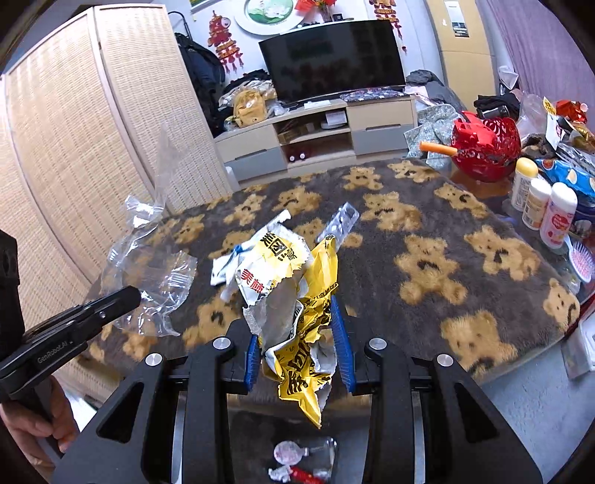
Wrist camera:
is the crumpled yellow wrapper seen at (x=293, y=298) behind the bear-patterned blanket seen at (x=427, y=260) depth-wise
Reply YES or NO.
NO
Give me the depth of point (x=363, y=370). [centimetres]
Point (x=363, y=370) sits about 6.7 centimetres away.
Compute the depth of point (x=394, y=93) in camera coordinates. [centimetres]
That's 125.0 centimetres.
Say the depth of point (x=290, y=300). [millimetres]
Approximately 108 millimetres.
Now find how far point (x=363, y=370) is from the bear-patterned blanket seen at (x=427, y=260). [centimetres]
My estimate is 27.0 centimetres.
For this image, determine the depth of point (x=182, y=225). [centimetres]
Depth: 61.2 centimetres.
